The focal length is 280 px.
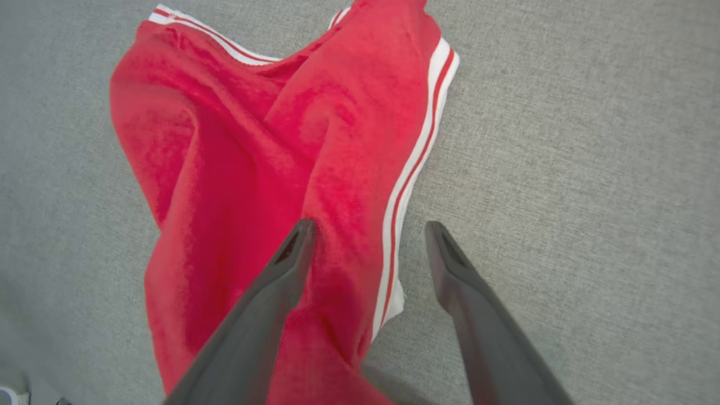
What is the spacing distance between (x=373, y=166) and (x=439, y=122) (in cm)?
5.2

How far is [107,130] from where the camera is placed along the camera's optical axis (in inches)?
7.46

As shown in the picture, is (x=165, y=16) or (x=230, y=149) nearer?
(x=230, y=149)

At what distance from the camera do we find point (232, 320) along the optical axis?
64 millimetres

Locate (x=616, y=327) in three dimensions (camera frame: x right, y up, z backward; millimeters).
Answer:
(123, -60, -127)

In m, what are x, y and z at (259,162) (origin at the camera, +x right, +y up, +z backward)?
(-0.050, 0.021, -0.138)

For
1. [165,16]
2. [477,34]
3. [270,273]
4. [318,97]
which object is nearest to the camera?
[270,273]

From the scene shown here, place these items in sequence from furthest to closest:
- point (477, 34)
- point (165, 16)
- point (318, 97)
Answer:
point (165, 16) > point (477, 34) > point (318, 97)

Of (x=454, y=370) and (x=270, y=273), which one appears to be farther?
(x=454, y=370)

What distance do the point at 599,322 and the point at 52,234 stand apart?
0.358 metres

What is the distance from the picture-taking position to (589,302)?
5.12 inches

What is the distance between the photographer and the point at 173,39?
0.147m

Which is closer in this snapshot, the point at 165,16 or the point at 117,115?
the point at 117,115

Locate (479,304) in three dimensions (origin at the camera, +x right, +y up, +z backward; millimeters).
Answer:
(31, -27, -72)

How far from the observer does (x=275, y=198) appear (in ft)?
0.450

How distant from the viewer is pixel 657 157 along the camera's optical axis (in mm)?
131

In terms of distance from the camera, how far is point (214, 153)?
12.9 centimetres

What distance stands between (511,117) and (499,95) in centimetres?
1.4

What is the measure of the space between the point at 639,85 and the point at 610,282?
0.103 meters

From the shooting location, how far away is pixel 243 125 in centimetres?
13.7

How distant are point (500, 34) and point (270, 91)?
133mm

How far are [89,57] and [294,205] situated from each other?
220 millimetres

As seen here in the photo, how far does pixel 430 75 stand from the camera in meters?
0.120
